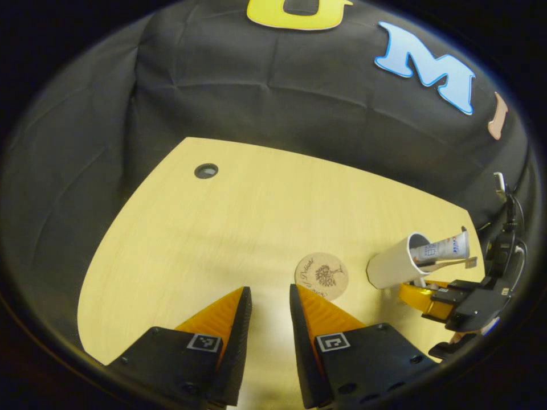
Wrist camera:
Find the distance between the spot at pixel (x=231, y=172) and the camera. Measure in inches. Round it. 14
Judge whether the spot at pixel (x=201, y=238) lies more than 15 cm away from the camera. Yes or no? Yes.
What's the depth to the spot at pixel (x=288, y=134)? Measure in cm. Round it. 55
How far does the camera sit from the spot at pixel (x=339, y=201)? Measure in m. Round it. 0.35
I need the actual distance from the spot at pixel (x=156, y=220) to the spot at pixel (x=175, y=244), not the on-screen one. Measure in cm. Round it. 6
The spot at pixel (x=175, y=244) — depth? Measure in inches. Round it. 9
